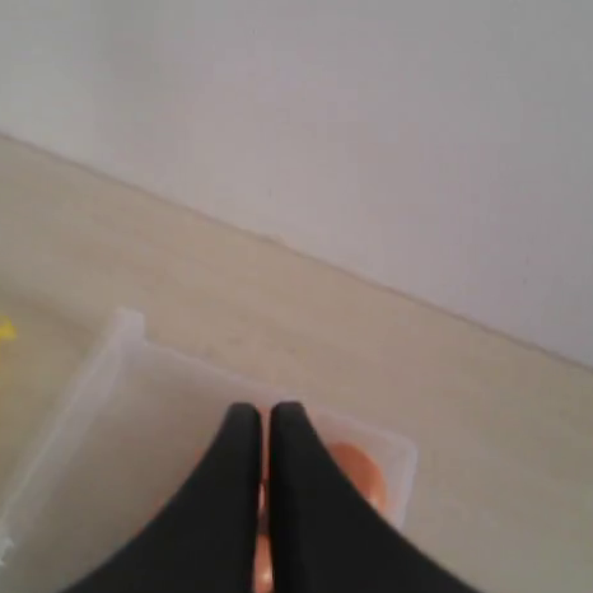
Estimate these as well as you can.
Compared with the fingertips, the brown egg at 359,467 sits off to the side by 6.3 centimeters to the right.
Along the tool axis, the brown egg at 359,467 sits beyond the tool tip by 26.6 centimeters.
